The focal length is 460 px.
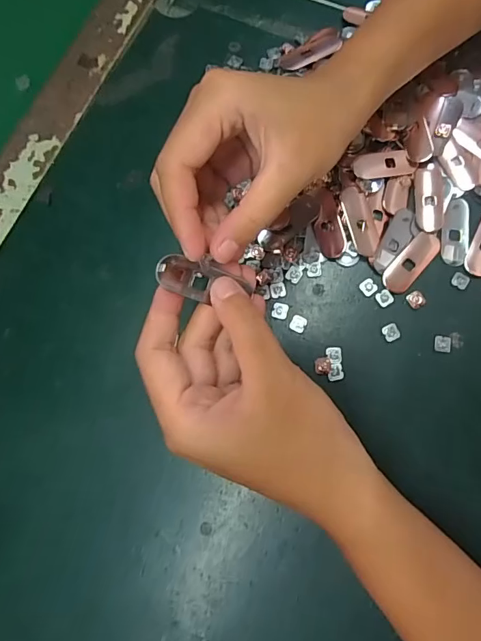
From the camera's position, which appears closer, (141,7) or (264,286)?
(264,286)

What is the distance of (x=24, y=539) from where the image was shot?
0.993 feet

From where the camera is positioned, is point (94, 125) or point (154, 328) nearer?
point (154, 328)

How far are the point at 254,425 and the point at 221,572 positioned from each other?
0.417 feet

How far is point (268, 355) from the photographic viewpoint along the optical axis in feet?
0.680

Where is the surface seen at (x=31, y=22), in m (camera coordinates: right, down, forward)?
(-0.215, -0.313, 0.471)

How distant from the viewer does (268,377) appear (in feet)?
0.671

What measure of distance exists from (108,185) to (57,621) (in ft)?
0.866

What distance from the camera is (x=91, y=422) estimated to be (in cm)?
30.9

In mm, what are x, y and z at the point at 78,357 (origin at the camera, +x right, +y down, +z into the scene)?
(-101, 20, 317)

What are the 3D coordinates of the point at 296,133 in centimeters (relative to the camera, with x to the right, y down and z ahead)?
(2.7, -9.0, 20.7)

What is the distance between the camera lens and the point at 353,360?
0.289 metres

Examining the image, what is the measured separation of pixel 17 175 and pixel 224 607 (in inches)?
12.34

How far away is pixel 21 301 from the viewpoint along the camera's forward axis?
32.6 cm

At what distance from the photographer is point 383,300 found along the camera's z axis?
29.2 cm

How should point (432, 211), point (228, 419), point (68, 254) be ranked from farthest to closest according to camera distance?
point (68, 254) → point (432, 211) → point (228, 419)

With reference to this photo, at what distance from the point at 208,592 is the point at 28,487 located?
4.84 inches

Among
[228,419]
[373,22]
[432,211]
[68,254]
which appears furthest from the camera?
[68,254]

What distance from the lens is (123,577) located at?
0.292 m

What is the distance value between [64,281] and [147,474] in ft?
0.447

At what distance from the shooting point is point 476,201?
0.958 feet

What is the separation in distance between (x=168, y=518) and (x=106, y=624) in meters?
0.060

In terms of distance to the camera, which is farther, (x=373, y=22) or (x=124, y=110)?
(x=124, y=110)
